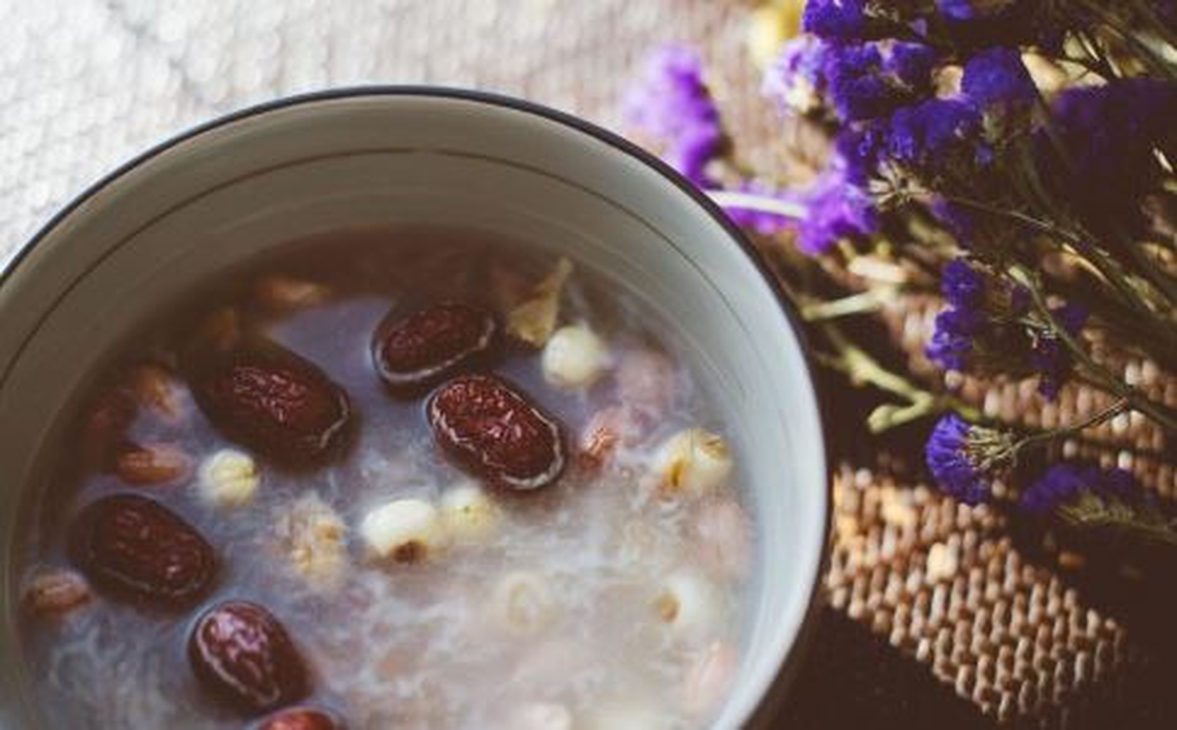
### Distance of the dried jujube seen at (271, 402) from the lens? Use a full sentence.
In this image, the depth of the dried jujube seen at (271, 402) is roughly 38.9 cm.

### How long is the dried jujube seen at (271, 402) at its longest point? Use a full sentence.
The estimate for the length of the dried jujube seen at (271, 402) is 2.7 cm.

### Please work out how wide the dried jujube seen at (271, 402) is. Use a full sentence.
The width across the dried jujube seen at (271, 402) works out to 1.6 cm.

